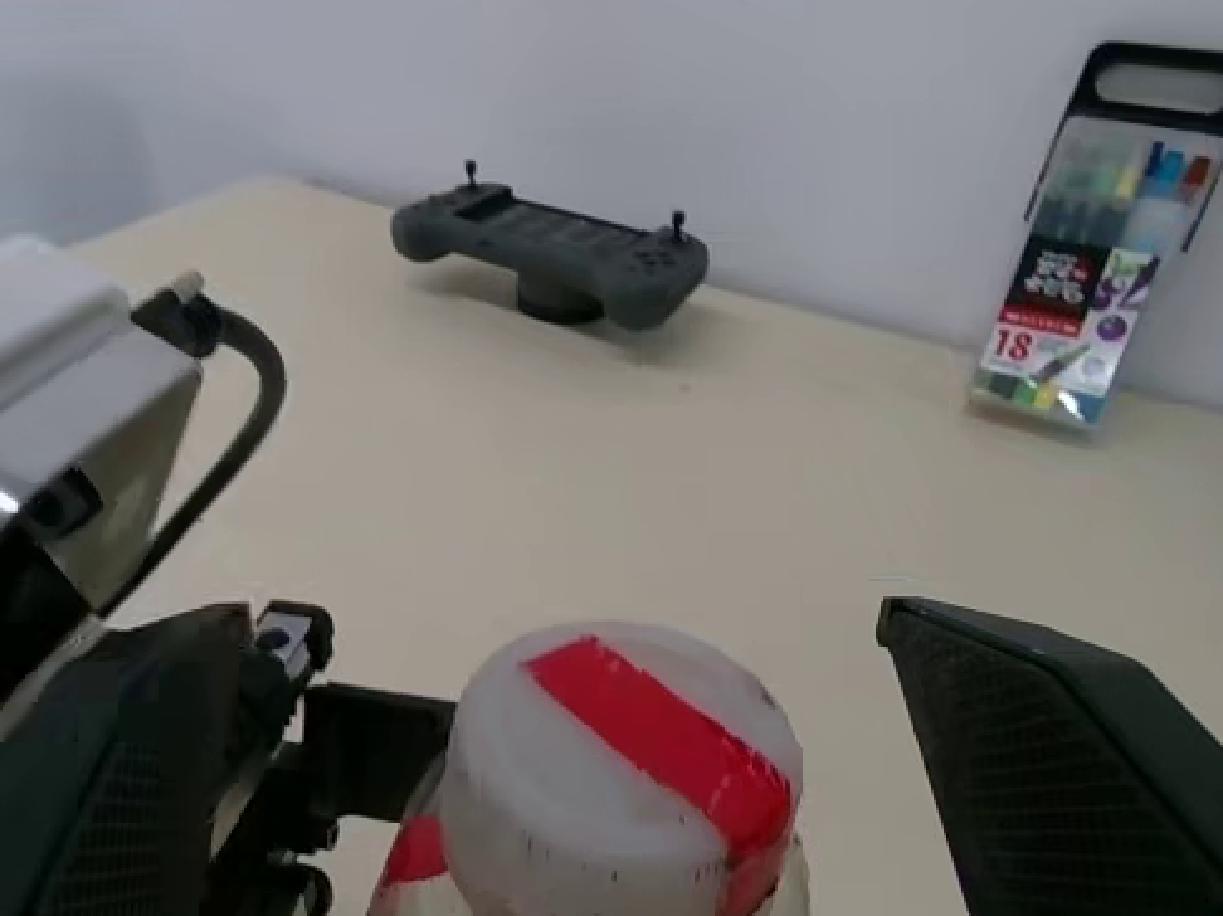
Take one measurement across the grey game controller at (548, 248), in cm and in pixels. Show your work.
Physical size ≈ 7.4 cm
Endpoints: (532, 316), (558, 209)
Apparent size = sqrt((558 - 532)^2 + (316 - 209)^2) = 110 px
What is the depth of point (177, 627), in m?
0.093
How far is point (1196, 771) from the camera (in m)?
0.066
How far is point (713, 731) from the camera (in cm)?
9.6
